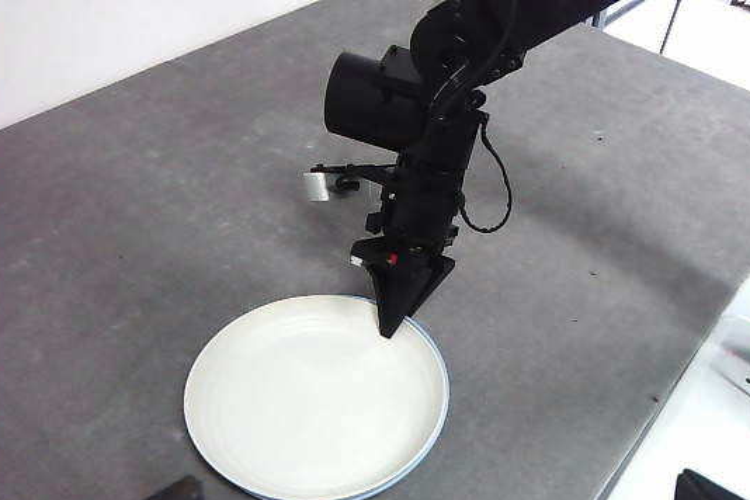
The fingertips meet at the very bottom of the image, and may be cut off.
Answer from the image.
Test item: indicate whether the white plate at (311, 402) is located left or right of the gripper.
Left.

